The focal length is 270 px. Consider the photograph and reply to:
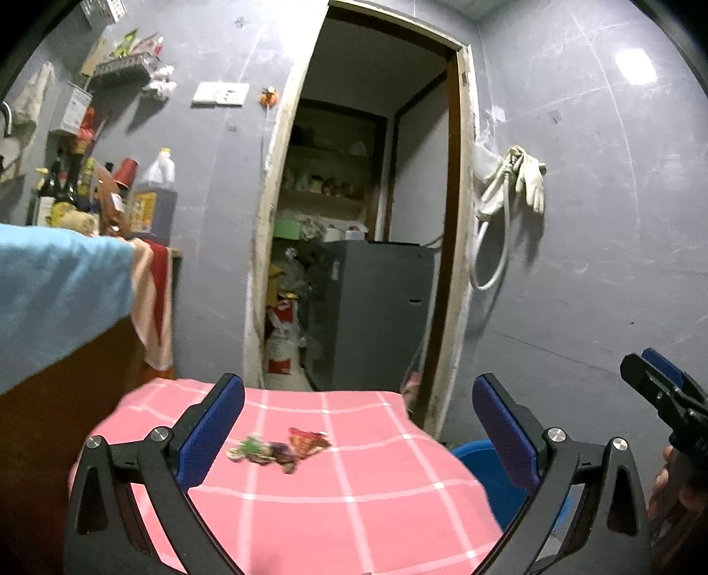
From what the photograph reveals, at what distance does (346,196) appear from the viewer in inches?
80.33

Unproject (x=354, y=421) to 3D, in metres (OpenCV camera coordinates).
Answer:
(-0.002, 0.198, 0.405)

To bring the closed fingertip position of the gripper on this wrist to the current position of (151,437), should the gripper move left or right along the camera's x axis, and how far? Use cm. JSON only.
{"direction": "left", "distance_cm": 6.3}

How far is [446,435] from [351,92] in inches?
93.32

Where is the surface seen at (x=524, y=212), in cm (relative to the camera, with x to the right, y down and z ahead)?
(60.4, -30.6, 80.3)

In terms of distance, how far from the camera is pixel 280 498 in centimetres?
21.8

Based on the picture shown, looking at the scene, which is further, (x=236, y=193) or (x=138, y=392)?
(x=236, y=193)

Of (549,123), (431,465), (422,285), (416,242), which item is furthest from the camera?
(416,242)

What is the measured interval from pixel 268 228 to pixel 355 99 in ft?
5.928

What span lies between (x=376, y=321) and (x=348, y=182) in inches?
51.02

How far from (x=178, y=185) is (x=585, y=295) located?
119.7cm

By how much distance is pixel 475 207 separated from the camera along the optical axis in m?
0.880

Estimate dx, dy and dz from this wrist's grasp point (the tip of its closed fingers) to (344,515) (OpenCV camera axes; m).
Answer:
(-0.010, 0.181, 0.076)

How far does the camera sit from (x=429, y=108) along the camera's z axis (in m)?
1.432

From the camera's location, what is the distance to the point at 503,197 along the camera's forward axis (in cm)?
78.4

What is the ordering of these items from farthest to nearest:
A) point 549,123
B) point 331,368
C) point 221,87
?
point 331,368 → point 549,123 → point 221,87

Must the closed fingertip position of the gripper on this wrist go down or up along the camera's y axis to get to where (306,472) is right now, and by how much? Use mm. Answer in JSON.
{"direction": "down", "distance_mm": 173}

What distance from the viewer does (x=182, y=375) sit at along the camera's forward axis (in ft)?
2.189

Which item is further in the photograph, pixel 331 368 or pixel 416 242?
pixel 416 242

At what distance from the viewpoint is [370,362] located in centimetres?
128.3

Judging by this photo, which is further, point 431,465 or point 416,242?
point 416,242

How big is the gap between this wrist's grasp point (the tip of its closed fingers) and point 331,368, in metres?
1.155

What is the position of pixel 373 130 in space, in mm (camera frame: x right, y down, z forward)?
(152, -1445, 2018)

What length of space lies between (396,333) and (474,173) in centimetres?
81.7

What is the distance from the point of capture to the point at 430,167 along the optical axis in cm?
145.3

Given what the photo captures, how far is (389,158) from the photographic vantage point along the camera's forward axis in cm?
195.9

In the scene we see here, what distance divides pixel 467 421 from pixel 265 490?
997 millimetres
